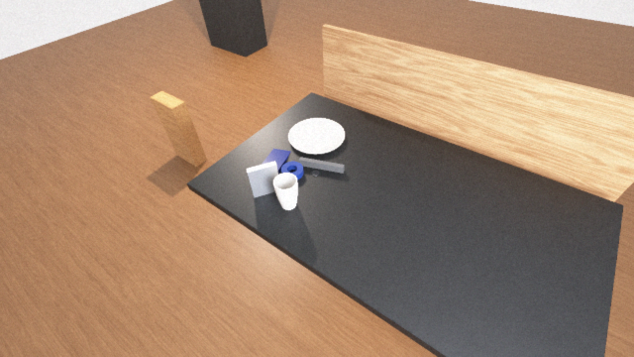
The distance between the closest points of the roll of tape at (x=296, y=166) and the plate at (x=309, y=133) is 5.5cm.
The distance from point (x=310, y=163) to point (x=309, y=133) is 17.0cm.
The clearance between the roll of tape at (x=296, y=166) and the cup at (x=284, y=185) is 6.5cm.
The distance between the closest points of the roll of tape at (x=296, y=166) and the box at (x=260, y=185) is 3.3cm.
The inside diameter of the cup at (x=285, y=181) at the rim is 5.7cm.
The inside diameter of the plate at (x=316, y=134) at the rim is 18.6cm.
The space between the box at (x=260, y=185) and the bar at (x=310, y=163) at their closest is 10.5cm.
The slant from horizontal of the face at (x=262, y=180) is 90°.
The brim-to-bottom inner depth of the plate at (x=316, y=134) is 1.2cm.
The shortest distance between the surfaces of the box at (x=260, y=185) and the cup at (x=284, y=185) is 2.9cm.
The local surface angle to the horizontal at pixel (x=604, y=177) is 90°.
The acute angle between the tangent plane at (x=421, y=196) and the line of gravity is 90°.
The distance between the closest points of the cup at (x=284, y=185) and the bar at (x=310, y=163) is 13.1cm.
